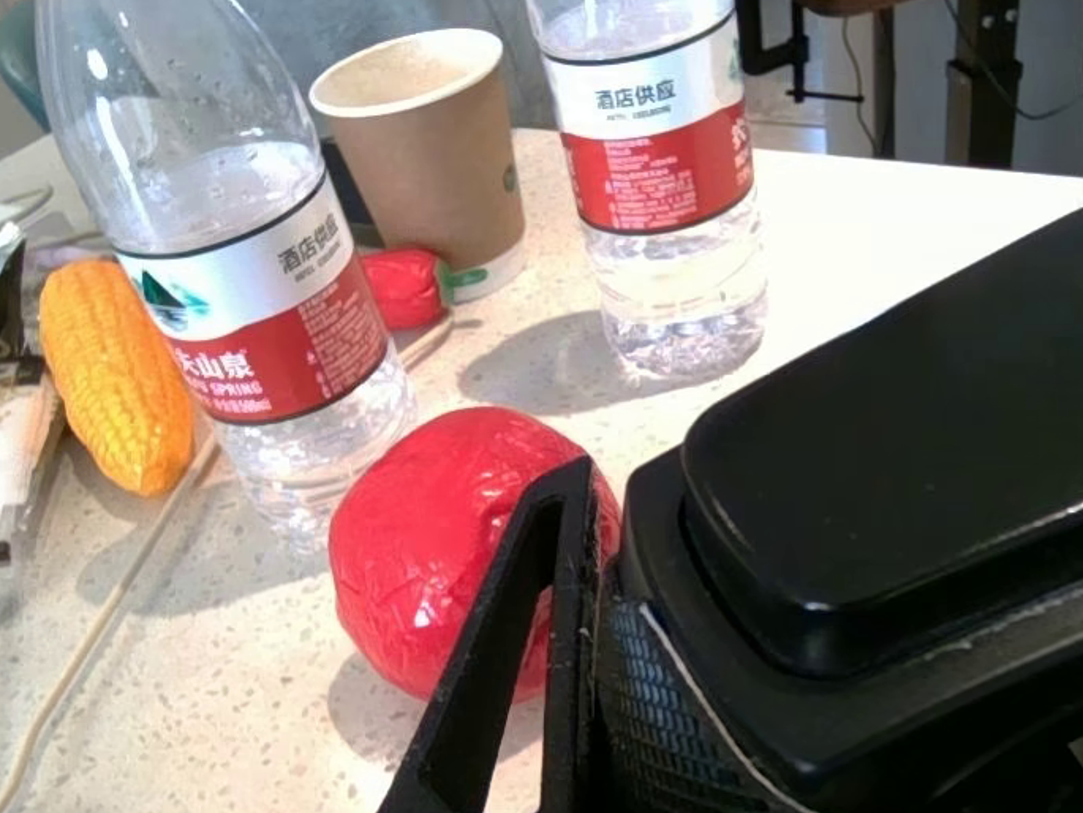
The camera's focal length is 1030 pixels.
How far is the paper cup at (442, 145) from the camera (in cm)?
43.0
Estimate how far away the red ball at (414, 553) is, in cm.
27.0
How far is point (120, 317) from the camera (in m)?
0.413
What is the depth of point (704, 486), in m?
0.088
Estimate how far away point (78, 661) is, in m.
0.335
